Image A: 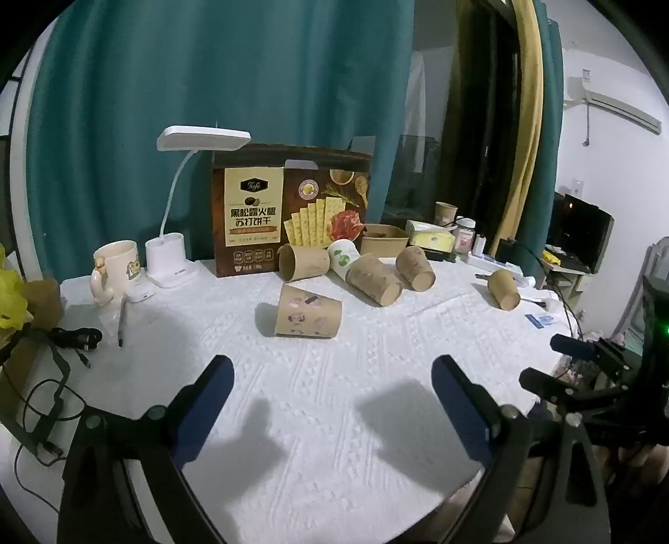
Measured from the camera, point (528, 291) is 54.3 cm away.
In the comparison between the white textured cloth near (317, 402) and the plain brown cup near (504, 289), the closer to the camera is the white textured cloth.
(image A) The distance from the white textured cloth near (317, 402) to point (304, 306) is 12.3 cm.
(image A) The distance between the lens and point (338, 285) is 50.8 cm.
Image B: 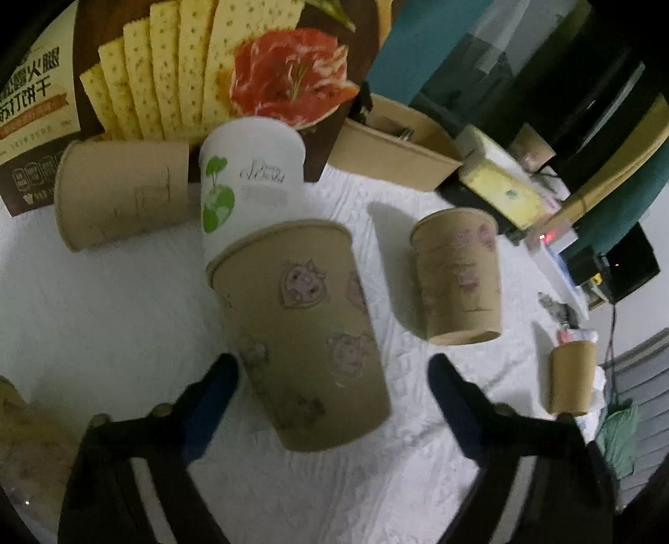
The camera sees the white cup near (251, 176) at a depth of 11.7 cm.
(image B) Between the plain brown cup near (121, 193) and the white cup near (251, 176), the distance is 7.6 cm.
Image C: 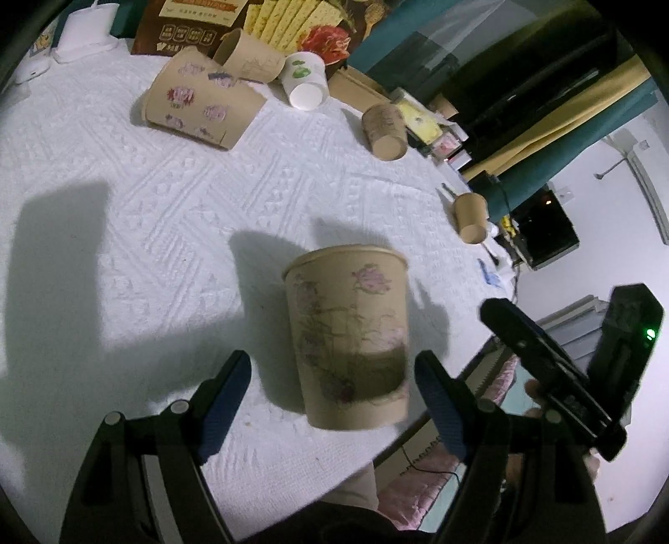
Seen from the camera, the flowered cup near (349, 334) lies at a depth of 10.9 cm.
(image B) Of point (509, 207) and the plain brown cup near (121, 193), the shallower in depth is the plain brown cup near (121, 193).
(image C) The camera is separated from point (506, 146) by 75.2 cm.
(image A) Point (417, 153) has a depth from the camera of 133.2 cm.
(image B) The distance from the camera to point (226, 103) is 12.3 cm.
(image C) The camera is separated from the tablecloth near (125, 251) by 10.9 cm.
